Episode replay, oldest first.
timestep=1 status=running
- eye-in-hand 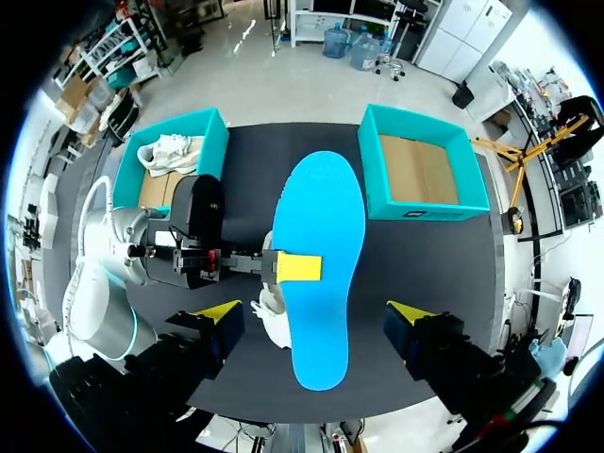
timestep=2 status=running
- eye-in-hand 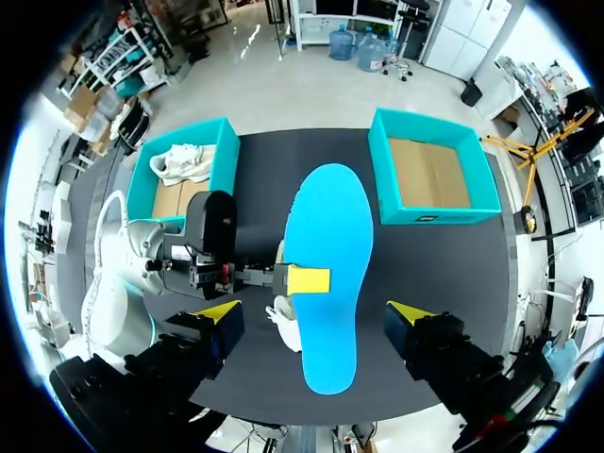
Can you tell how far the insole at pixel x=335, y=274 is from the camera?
roughly 18.3 cm
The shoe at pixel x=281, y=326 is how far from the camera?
roughly 43.4 cm
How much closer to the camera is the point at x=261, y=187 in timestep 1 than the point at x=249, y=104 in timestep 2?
102.3 cm
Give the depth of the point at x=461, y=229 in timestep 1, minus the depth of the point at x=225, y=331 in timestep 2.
46.9 cm
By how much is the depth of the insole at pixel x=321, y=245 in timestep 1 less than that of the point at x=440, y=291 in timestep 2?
30.9 cm
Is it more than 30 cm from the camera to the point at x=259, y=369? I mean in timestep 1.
yes
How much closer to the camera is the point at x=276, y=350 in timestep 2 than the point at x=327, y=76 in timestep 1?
112.6 cm
